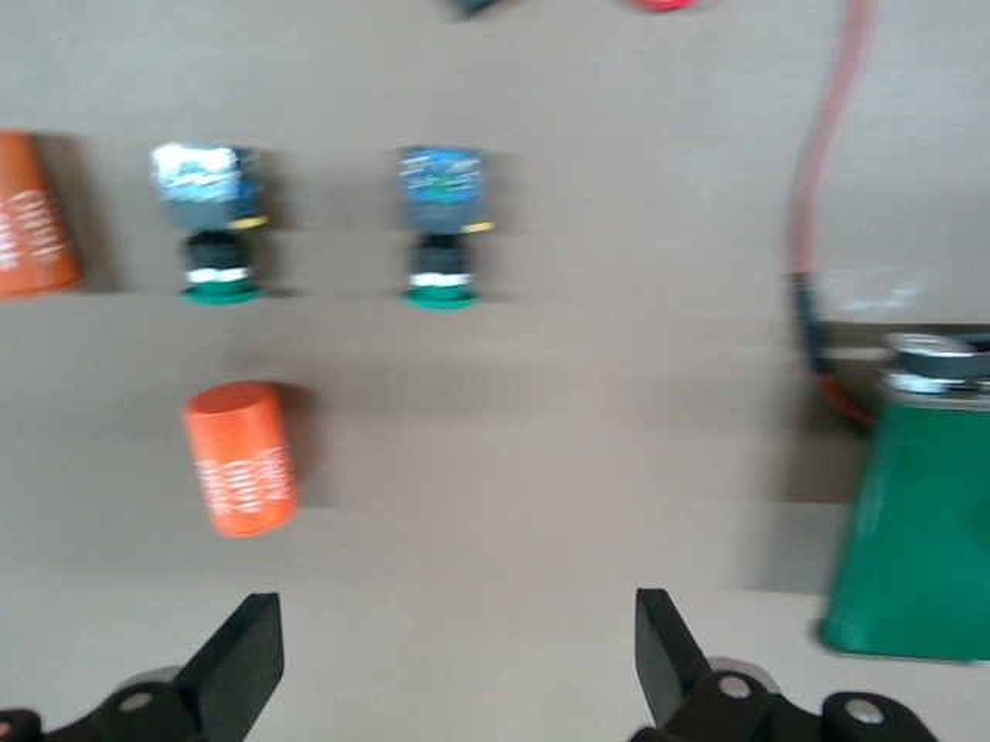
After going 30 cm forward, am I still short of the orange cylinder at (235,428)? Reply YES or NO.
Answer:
NO
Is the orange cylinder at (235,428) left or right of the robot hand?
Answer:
left
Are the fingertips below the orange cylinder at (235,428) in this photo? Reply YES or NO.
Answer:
YES
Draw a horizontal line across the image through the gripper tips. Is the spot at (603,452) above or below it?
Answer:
above
